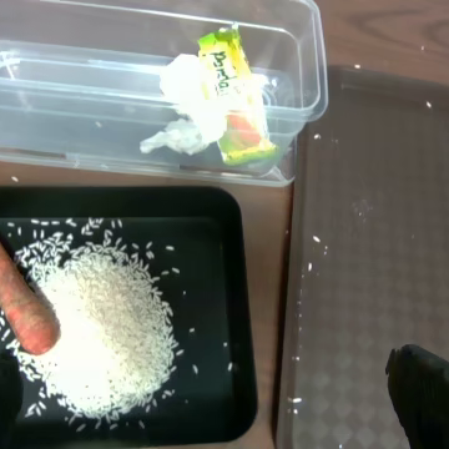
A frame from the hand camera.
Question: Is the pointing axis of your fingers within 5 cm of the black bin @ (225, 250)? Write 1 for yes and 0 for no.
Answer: 0

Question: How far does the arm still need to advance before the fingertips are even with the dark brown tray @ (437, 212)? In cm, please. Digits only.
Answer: 28.2

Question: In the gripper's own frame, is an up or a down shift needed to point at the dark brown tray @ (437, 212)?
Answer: down

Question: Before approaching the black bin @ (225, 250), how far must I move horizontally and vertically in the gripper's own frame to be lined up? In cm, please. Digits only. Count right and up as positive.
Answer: [+2.0, -10.0]

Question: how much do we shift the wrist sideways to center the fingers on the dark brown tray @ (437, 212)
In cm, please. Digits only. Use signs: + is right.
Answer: +22.5

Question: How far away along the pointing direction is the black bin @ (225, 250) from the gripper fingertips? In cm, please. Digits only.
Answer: 23.4

